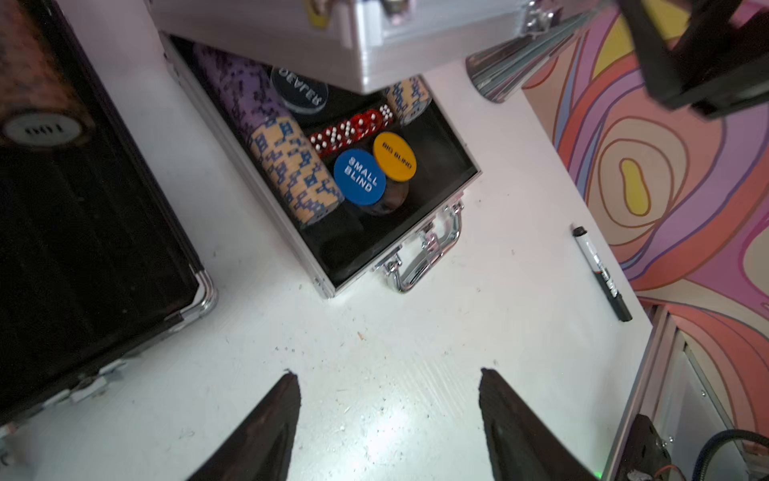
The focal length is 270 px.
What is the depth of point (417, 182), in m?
0.25
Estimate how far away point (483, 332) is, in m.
0.28
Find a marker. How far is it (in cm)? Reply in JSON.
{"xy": [578, 231], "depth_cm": 38.8}
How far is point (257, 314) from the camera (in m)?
0.19
